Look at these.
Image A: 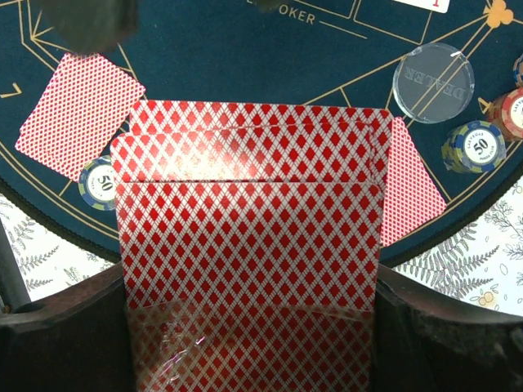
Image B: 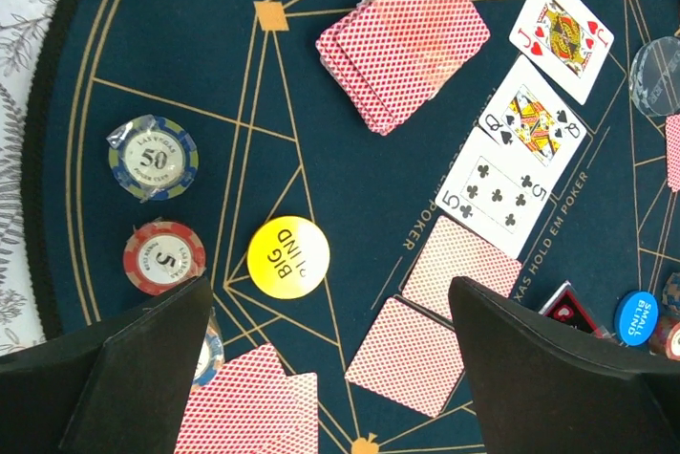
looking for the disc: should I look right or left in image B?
left
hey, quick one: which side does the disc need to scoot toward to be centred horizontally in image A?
left
